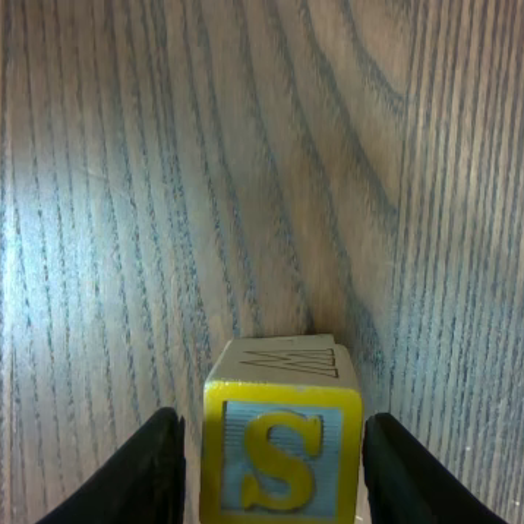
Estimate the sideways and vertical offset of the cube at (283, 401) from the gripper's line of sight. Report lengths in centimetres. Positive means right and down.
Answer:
(+0.0, -1.3)
